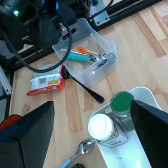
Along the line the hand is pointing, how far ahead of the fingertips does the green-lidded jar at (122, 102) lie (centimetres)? About 14.0 cm.
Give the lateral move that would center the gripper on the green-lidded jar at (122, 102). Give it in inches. Right: 2.4 in.
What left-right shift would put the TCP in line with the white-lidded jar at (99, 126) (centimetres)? Right: 2.1 cm.
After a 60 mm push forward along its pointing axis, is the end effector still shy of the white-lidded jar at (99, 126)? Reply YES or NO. YES.
